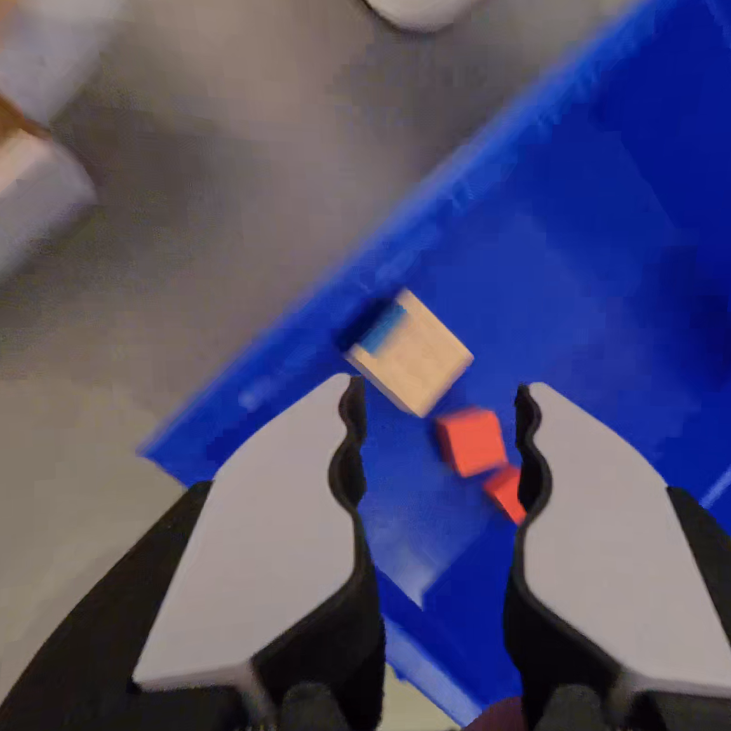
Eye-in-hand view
A string stretched from the wooden block @ (411,360) to the blue bin @ (689,277) would measure 0.194 metres.
The direct distance between the spot at pixel (19,506) and the spot at pixel (686,526) works out to 0.265 metres.
The distance from the camera to the wooden block @ (411,360) is 0.228 metres.
The camera is separated from the blue bin @ (689,277) by 0.293 metres.
The camera sees the spot at pixel (487,86) at a depth of 0.277 metres.
The nearer to the camera, of the spot at pixel (221,354) and the spot at pixel (176,531), is the spot at pixel (176,531).
Comparing the spot at pixel (390,20) with the spot at pixel (686,526), the object at greater depth is the spot at pixel (390,20).
